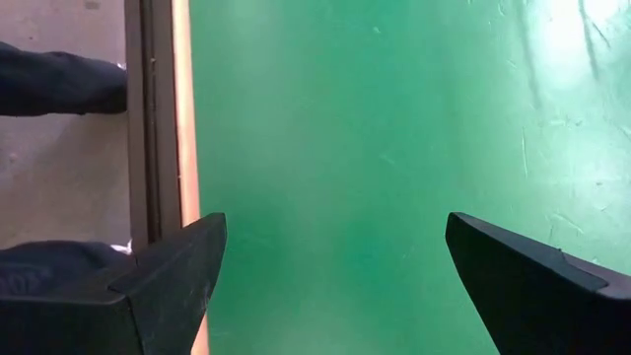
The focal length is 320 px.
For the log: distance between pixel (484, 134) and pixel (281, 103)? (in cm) About 11 cm.
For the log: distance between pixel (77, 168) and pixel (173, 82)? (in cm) About 102 cm.
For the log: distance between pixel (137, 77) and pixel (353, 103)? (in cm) About 10 cm.
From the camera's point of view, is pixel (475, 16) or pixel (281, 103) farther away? Pixel (475, 16).
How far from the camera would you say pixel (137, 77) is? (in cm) About 14 cm.
